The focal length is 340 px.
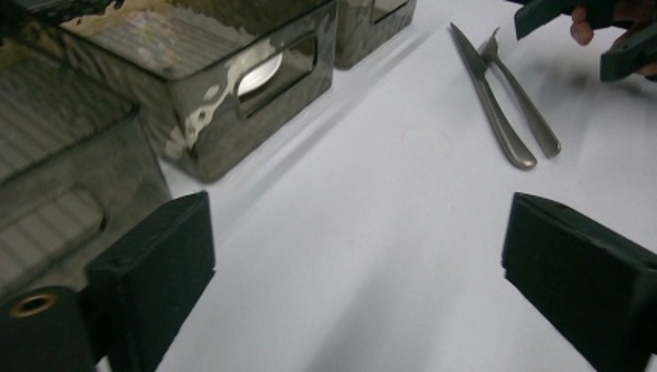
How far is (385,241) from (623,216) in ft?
0.53

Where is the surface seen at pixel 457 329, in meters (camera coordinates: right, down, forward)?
(0.064, 0.071, 0.164)

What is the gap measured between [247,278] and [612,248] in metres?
0.15

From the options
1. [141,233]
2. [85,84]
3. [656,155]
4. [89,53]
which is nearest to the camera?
[141,233]

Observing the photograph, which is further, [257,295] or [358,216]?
[358,216]

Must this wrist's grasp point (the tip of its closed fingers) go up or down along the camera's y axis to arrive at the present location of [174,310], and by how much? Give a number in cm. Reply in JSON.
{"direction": "down", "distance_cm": 2.0}

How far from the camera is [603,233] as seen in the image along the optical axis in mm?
67

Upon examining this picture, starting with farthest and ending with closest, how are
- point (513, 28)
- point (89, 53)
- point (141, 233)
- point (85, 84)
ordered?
point (513, 28)
point (89, 53)
point (85, 84)
point (141, 233)

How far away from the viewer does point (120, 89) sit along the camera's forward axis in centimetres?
19.0

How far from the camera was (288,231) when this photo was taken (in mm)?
196

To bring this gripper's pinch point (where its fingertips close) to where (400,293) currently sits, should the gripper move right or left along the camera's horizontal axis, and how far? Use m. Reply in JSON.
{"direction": "right", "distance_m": 0.028}

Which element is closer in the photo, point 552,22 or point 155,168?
point 155,168

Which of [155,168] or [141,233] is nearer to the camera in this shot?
[141,233]

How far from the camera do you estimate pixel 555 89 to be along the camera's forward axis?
314mm

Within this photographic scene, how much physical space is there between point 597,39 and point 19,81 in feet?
1.92

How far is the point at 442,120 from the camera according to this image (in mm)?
273

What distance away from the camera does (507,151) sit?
0.25m

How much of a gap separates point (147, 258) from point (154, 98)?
13.9 cm

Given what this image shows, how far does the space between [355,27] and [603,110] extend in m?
0.23

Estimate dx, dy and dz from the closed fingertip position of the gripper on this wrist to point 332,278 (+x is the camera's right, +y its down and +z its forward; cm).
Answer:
(-0.8, 4.3, 6.6)

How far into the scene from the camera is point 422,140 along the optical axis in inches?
10.07

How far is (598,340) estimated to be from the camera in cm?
6.4

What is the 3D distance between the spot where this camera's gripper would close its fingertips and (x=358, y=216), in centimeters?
9.5

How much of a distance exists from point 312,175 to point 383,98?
11.0 centimetres

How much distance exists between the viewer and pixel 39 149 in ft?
0.74

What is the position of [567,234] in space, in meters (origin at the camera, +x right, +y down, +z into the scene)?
(0.050, 0.010, 0.068)

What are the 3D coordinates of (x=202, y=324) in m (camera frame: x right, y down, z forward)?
(-0.060, 0.067, 0.160)
